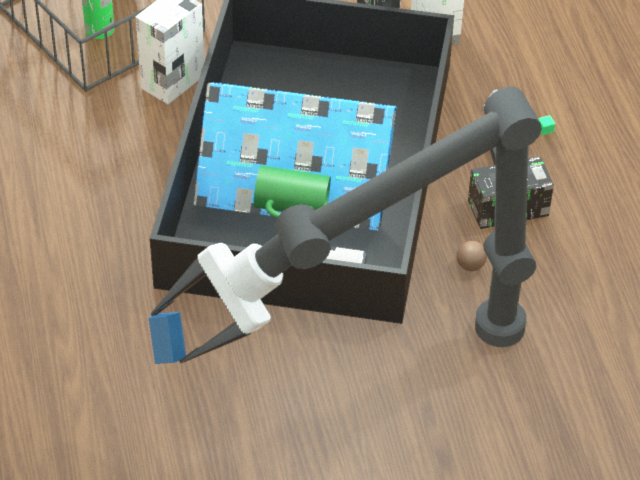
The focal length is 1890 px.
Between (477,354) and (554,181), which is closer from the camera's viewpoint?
(477,354)

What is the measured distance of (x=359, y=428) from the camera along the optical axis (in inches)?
111.27

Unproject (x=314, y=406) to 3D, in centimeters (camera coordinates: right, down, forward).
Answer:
(-0.8, 25.2, 285.2)

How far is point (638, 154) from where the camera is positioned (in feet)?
10.551

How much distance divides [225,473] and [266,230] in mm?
480

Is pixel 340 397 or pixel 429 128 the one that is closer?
pixel 340 397

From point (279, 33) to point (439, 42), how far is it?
0.939ft

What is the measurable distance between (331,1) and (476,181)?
0.454m

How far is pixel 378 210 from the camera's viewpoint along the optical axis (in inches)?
101.35

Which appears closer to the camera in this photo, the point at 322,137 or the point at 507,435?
the point at 507,435

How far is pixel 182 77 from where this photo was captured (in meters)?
3.272

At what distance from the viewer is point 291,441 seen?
2809 millimetres

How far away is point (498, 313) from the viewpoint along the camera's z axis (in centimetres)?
289.5

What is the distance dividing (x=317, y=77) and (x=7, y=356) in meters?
0.787

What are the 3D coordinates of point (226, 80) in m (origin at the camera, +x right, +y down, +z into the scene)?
(-0.164, -0.280, 3.317)

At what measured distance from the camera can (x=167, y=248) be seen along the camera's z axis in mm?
2922

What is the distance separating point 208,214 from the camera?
3.105 m
